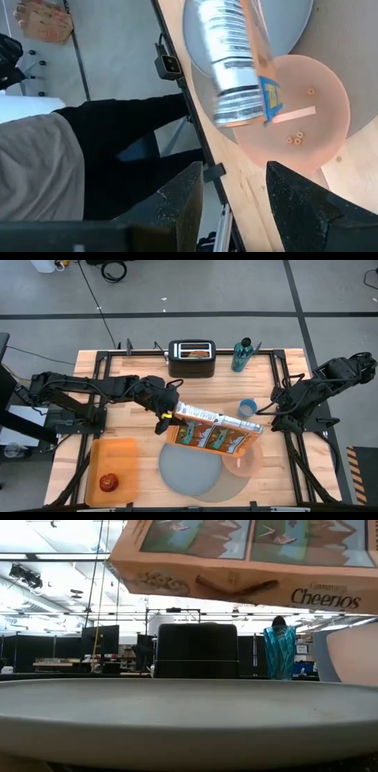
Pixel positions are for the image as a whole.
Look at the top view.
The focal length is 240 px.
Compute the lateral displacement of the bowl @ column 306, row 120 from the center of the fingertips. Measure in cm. Close to 12.9 centimetres right.
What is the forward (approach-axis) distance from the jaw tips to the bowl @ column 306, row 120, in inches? Looks like 9.8 inches.
